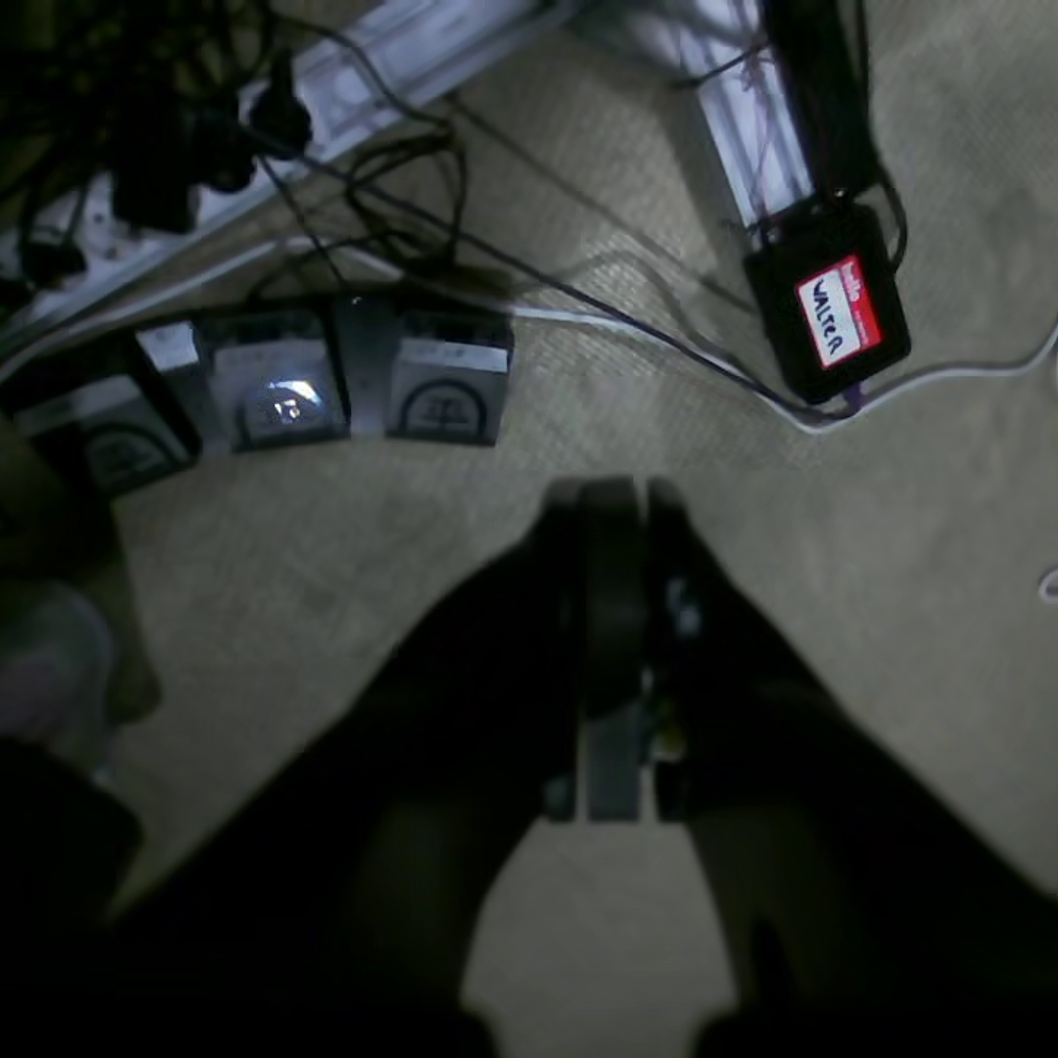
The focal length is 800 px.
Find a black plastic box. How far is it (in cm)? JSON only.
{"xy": [829, 301], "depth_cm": 61.9}
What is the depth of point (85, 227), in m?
0.479
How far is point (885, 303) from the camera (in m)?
0.628
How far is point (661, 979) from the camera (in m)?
1.180
